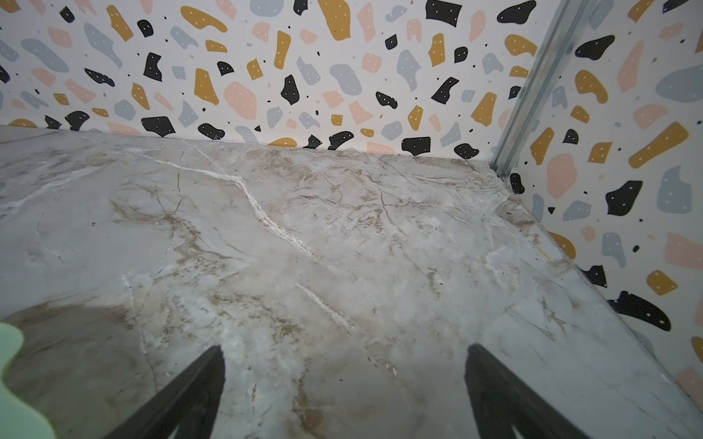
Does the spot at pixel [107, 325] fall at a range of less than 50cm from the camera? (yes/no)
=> Yes
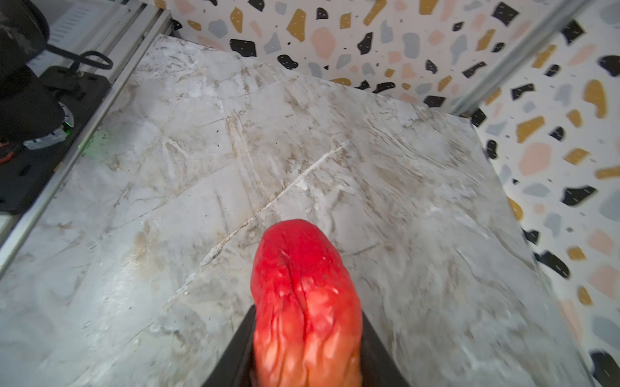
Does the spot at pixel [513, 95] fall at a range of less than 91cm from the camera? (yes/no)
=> Yes
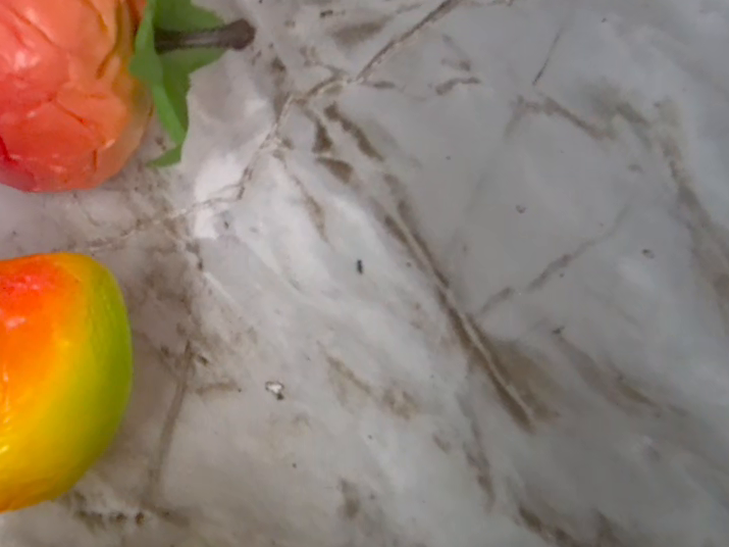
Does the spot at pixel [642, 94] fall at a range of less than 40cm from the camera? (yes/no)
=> Yes
